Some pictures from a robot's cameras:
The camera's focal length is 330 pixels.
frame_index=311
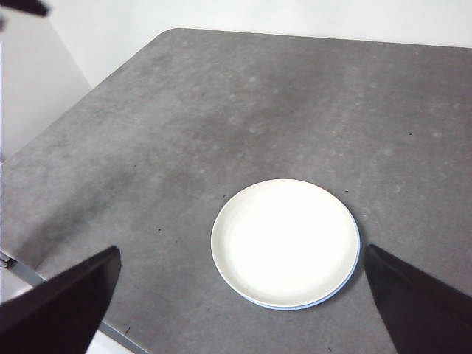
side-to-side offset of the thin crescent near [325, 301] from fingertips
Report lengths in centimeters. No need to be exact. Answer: 11 cm to the right
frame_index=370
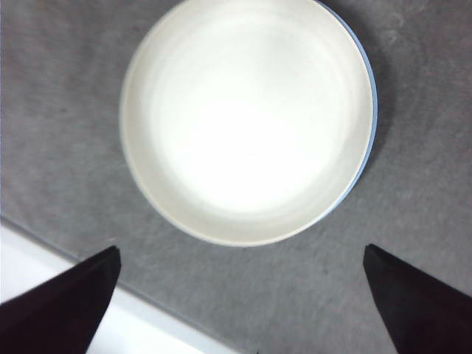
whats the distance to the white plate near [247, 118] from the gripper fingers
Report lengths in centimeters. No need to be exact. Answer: approx. 19 cm
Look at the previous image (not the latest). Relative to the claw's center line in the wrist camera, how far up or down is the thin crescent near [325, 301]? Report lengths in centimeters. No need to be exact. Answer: 24 cm down
